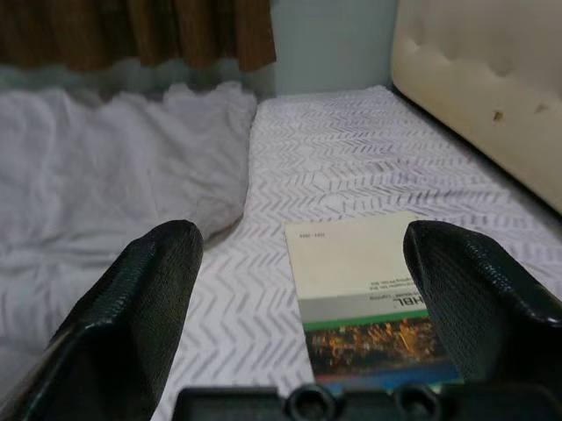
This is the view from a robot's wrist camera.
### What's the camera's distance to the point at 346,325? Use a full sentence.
The camera is separated from the point at 346,325 by 382 mm.

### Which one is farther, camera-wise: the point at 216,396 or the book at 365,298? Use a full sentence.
Between the point at 216,396 and the book at 365,298, the greater distance from the camera belongs to the book at 365,298.

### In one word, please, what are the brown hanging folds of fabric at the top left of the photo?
Curtain

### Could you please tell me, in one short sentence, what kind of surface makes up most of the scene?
It is a bed covered with a white sheet that has a grey zigzag pattern.

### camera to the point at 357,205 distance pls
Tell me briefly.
The point at 357,205 is at a depth of 564 mm.

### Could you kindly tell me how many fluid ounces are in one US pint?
16 fluid ounces

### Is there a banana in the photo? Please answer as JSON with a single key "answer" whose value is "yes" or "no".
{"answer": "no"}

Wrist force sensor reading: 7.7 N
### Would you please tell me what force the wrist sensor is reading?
7.7 N

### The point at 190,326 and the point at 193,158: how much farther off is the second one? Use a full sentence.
The depth gap between the point at 190,326 and the farther point at 193,158 is 280 mm.

